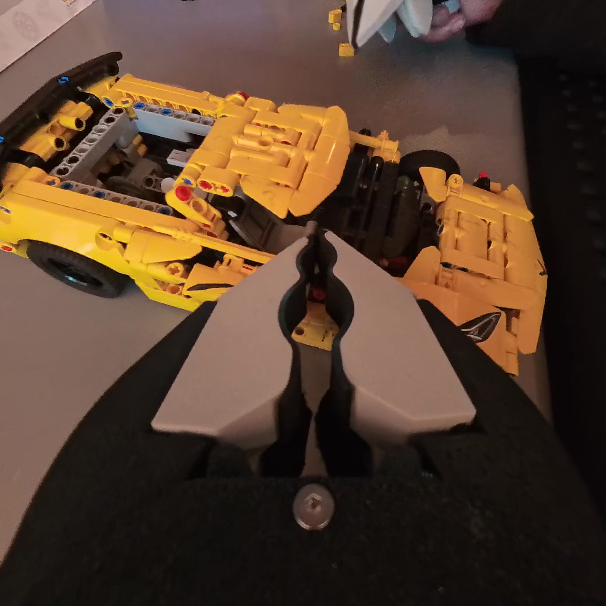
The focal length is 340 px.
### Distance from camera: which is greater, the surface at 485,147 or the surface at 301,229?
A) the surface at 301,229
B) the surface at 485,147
B) the surface at 485,147

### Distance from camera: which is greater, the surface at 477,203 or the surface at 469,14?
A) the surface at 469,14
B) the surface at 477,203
A) the surface at 469,14

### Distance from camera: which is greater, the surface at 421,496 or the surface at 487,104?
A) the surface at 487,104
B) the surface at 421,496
A) the surface at 487,104

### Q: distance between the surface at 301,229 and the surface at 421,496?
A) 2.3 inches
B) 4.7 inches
B) 4.7 inches

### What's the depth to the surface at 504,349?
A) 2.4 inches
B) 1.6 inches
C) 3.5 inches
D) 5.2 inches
D) 5.2 inches

